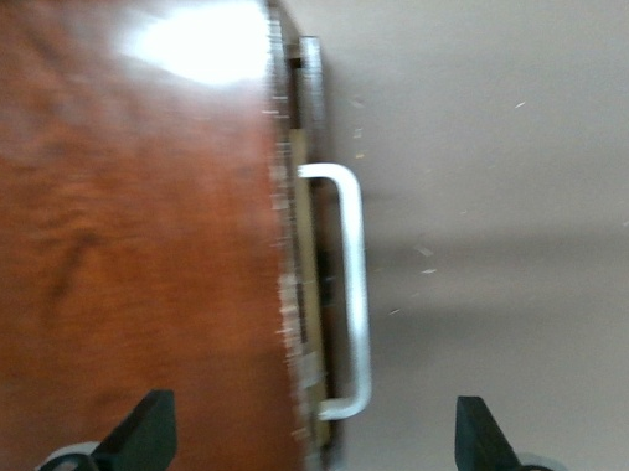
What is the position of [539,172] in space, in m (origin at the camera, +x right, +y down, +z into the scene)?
(0.196, -0.054, 0.417)

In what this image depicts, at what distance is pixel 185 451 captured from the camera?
266 millimetres

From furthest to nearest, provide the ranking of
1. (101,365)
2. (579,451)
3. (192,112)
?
(579,451)
(101,365)
(192,112)

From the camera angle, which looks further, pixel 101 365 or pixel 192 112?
pixel 101 365

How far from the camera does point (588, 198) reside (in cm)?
41.7

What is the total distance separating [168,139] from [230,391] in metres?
0.133

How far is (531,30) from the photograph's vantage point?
39.5cm

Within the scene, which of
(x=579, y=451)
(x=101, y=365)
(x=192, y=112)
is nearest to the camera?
(x=192, y=112)

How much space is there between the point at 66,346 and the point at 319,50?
30.2 centimetres

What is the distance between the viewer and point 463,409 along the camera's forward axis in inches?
5.46

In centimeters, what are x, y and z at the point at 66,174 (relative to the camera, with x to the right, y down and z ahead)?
(-12.1, -3.0, 23.7)

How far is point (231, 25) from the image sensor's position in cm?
21.7

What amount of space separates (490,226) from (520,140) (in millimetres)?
78

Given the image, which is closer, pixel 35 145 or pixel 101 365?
pixel 35 145

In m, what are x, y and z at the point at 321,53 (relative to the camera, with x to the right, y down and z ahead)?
(0.007, -0.155, 0.415)

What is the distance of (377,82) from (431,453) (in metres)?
0.371

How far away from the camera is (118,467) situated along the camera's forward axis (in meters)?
0.117

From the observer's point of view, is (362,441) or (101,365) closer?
(101,365)

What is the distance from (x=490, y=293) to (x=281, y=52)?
1.040 feet

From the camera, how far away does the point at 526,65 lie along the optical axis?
40.0cm

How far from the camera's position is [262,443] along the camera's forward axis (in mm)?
260

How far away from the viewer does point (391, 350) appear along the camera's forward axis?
468mm

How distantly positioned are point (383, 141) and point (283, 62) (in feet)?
0.697
